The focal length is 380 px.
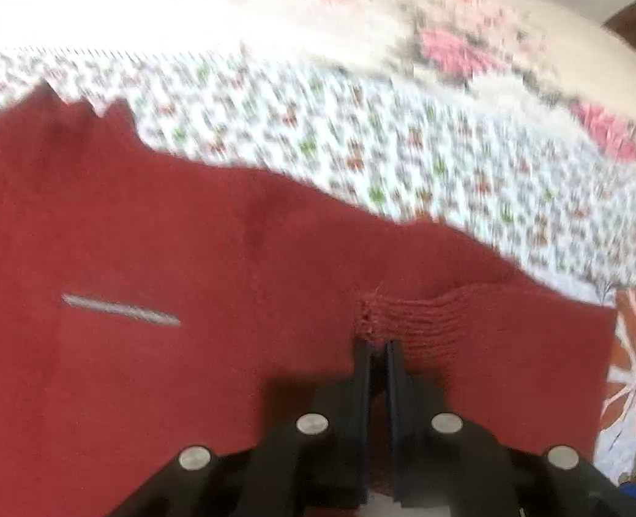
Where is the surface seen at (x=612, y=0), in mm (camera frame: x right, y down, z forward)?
(1039, -989, 815)

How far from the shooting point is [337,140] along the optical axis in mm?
268

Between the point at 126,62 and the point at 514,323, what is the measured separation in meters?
0.373

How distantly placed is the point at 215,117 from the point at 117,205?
100mm

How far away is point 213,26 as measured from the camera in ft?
1.068

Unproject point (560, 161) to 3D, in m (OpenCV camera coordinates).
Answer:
(0.232, -0.097, 0.301)

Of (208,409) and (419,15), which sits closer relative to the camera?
(208,409)

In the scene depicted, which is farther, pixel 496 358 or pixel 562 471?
pixel 496 358

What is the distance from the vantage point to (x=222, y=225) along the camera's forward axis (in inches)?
8.89

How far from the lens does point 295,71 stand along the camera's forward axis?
0.298 metres

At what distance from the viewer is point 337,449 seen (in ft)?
0.243

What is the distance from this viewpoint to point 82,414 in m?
0.170

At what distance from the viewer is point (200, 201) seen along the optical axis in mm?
232

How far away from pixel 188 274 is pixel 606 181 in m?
0.393

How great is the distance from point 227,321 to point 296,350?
4.3cm

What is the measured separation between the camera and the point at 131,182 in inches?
9.23

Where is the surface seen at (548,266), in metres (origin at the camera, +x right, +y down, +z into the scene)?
(0.174, 0.006, 0.246)

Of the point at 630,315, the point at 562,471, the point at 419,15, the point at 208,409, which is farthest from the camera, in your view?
the point at 419,15

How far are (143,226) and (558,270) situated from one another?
0.299 metres

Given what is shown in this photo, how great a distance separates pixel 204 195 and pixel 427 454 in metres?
0.207

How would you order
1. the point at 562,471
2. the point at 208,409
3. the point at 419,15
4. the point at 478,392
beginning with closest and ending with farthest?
the point at 562,471 → the point at 478,392 → the point at 208,409 → the point at 419,15

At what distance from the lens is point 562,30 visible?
1.768ft

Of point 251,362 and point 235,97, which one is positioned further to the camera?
point 235,97
